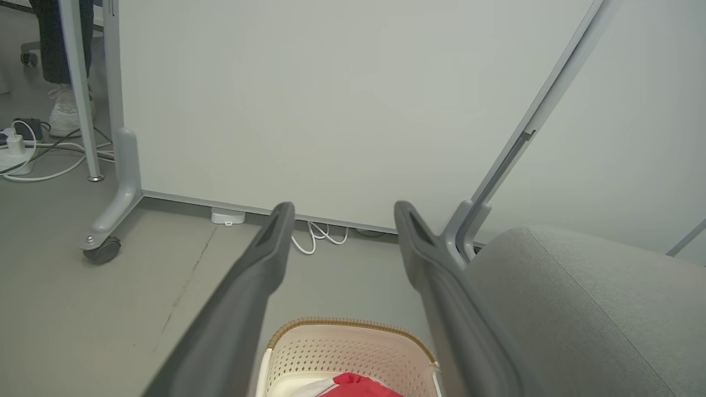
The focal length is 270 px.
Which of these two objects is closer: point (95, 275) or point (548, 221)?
point (95, 275)

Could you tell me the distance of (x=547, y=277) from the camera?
1.648ft

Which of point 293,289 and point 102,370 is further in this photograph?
point 293,289

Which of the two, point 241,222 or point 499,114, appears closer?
point 499,114

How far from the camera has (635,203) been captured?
97.4cm

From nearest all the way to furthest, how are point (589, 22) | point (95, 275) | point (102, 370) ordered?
point (102, 370)
point (95, 275)
point (589, 22)

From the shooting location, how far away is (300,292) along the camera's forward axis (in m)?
0.676

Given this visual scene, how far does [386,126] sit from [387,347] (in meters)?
0.498

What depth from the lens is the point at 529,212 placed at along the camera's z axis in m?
0.941

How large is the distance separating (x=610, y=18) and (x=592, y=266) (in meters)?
0.591

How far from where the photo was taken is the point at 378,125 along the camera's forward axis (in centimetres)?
68.6

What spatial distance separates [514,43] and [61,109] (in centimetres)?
138.9

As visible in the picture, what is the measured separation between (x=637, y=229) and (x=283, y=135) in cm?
144.3

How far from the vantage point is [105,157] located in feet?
2.824

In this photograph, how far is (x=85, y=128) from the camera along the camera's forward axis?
2.324 feet

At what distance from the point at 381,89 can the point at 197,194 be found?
55.7cm

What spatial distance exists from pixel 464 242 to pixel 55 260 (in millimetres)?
1116

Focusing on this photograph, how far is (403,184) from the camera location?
31.52 inches

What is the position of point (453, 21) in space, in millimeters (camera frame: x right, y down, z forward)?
(218, -370, 578)

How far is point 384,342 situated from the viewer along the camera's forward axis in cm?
49.5

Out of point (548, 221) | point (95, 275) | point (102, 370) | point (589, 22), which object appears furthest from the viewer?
point (548, 221)

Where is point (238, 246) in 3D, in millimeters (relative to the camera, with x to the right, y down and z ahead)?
(-315, 154, 736)

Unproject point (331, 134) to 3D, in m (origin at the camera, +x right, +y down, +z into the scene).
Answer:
(-0.055, -0.142, 0.682)
